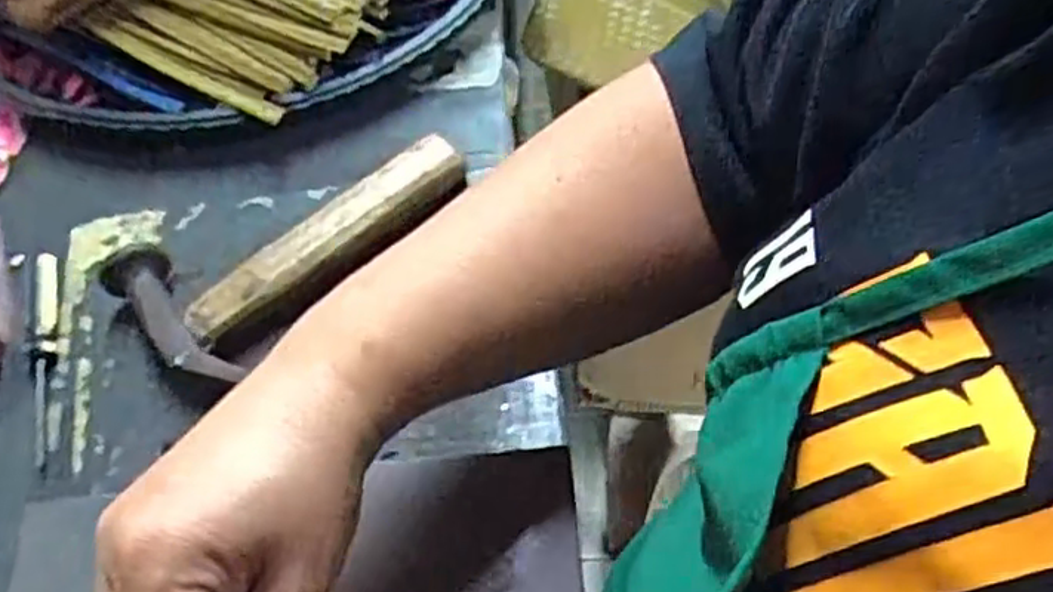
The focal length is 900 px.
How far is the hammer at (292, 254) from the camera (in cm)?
50.9
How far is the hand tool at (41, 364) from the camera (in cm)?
48.9
